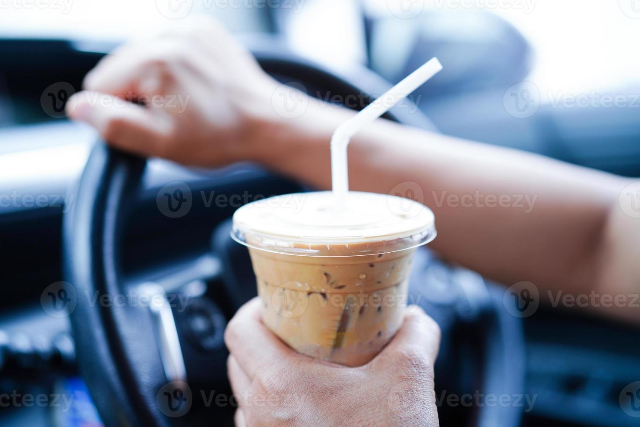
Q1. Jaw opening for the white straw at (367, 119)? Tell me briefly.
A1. 0.7 centimeters wide.

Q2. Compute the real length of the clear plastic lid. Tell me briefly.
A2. It measures roughly 9.7 centimeters.

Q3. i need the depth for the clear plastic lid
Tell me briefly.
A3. The camera is 34.4 centimeters from the clear plastic lid.

